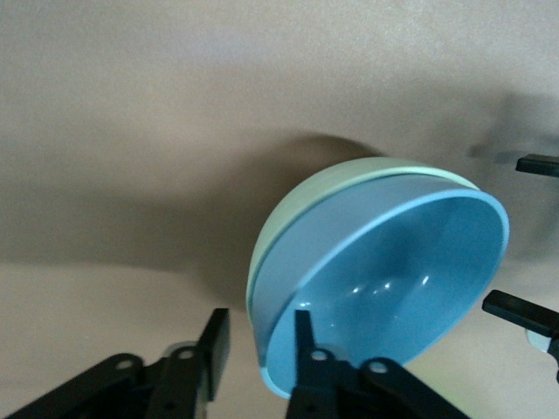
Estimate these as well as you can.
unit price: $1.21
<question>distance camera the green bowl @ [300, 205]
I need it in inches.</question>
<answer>Approx. 5.8 in.</answer>
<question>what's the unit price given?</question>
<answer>$1.21</answer>
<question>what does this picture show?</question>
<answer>it shows a blue bowl stacked in a pale green bowl on a light surface, with black gripper parts around them.</answer>
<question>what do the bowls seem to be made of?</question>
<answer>smooth, shiny plastic, by the look of it</answer>
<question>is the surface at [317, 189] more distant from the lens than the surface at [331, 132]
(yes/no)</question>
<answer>No.</answer>
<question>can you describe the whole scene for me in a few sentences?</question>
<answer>a blue bowl sits nested inside a pale green one against a plain, light greyish surface. black gripper parts reach in from the bottom, and more black pieces poke in from the right edge. soft shadows spread across the surface around the bowls.</answer>
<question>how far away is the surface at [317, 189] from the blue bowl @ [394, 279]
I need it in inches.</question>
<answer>Approx. 4.1 in.</answer>
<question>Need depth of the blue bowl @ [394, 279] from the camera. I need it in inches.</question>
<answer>Approx. 8.6 in.</answer>
